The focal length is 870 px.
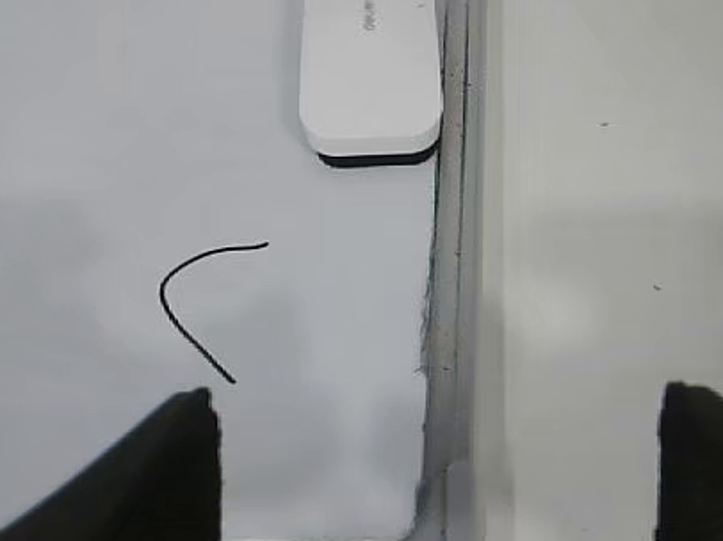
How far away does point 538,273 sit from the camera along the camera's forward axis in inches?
14.28

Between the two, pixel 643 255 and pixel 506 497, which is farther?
pixel 643 255

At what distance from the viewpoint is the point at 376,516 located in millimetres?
300

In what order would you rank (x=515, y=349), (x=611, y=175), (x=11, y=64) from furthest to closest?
(x=11, y=64)
(x=611, y=175)
(x=515, y=349)

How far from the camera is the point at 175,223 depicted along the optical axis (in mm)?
381

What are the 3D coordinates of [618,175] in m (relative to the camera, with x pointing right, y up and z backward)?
(0.117, 0.043, -0.389)

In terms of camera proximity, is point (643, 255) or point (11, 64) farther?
point (11, 64)

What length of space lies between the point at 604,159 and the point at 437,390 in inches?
5.75

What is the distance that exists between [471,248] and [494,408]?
72mm

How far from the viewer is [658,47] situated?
43.4 cm

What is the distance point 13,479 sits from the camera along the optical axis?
32.1 cm

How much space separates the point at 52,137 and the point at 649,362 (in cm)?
28.2

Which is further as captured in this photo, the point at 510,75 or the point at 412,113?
the point at 510,75

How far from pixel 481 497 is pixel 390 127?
15.4 centimetres

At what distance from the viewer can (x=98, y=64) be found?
440 millimetres

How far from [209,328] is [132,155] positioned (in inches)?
4.01

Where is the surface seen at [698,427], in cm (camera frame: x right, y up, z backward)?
(4.0, -1.9, -10.0)

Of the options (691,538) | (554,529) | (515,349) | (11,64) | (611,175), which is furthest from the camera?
(11,64)

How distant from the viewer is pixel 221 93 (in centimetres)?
42.3

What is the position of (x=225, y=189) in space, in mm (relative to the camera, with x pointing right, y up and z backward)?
(-59, 35, -389)

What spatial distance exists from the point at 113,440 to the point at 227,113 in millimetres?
164

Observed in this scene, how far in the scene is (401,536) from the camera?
28.9 cm

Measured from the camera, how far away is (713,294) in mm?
350
